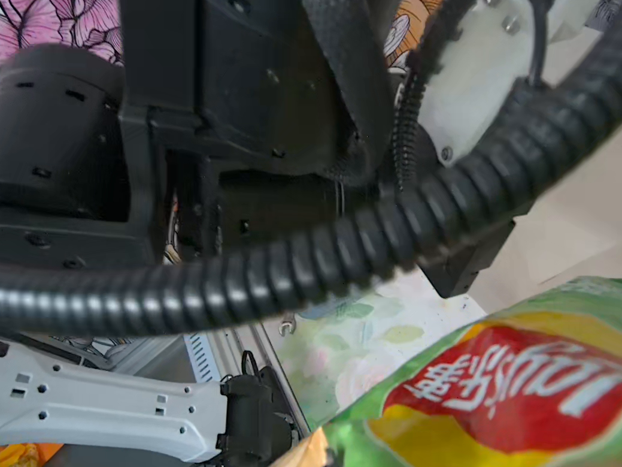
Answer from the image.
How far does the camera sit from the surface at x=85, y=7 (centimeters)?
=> 46.7 cm.
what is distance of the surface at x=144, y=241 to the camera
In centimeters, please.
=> 13.9 cm.
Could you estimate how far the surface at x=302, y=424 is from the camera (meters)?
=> 0.519 m.
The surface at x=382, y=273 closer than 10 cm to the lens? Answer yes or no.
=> Yes.
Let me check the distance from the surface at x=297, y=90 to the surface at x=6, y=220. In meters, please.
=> 0.095 m.
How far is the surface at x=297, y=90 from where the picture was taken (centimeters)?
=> 10.7 cm.
